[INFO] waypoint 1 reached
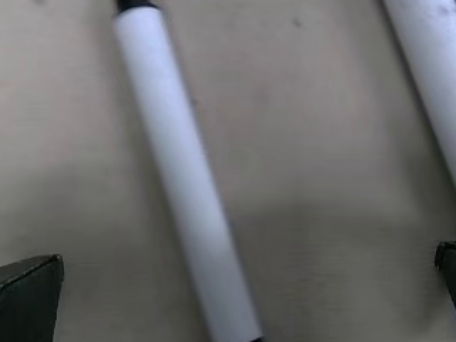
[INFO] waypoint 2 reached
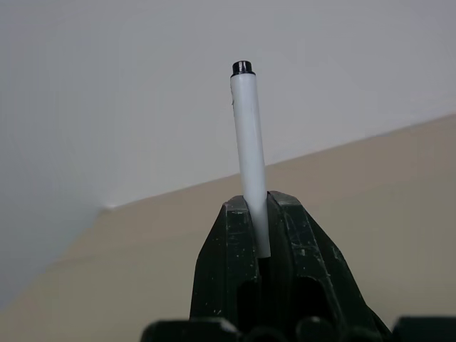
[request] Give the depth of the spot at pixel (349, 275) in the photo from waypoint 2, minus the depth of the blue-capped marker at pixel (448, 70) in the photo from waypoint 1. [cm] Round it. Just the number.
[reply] -4
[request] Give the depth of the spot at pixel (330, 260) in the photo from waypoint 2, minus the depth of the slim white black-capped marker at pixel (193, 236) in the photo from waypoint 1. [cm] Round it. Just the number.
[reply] -4
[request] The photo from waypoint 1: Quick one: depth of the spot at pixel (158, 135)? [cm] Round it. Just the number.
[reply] 10
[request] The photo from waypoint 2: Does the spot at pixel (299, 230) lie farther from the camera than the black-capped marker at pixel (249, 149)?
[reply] no
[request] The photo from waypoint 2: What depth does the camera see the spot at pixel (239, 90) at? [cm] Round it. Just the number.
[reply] 9
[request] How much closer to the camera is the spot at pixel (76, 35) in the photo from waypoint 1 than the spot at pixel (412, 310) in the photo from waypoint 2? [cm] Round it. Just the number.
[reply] 11
